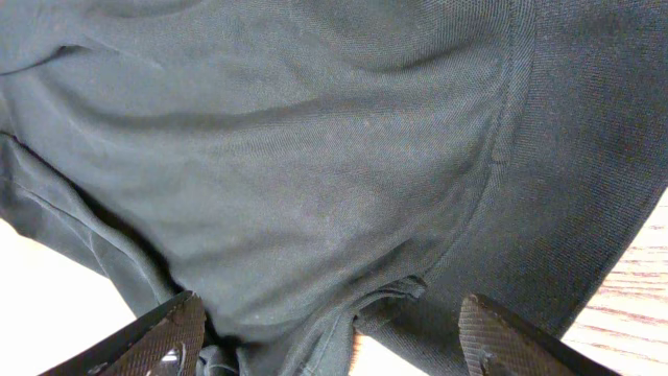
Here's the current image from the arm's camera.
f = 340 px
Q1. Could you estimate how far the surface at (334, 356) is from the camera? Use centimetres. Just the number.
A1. 21.7

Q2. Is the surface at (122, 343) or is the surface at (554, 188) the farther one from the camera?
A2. surface at (554, 188)

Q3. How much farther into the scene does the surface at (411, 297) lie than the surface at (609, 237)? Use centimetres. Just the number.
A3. 4.8

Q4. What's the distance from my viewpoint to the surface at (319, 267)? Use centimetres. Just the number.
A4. 21.2

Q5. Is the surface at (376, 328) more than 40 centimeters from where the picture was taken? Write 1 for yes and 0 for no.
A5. 0

